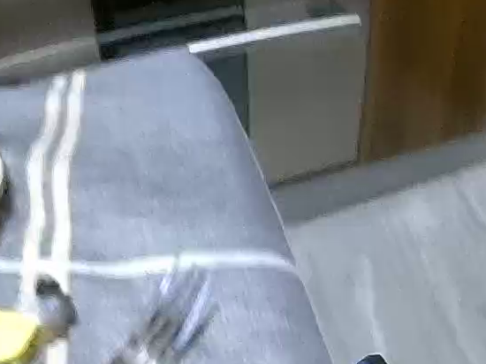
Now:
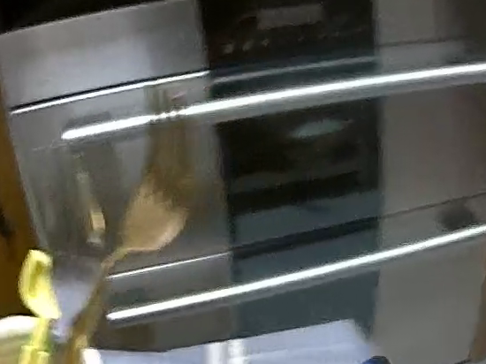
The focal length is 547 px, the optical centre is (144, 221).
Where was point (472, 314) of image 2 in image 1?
[352, 113]
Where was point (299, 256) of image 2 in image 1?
[165, 41]
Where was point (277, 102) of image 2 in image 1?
out of view
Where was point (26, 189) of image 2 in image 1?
out of view
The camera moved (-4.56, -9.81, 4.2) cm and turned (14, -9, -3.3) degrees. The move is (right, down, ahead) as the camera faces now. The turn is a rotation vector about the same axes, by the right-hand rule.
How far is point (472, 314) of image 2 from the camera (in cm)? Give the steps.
In image 1: (352, 113)
Lens distortion: too large to triangulate
Depth by eye ~ 72.3 cm
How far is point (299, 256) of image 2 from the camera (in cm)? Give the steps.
In image 1: (165, 41)
Lens distortion: too large to triangulate
Depth by eye ~ 63.6 cm
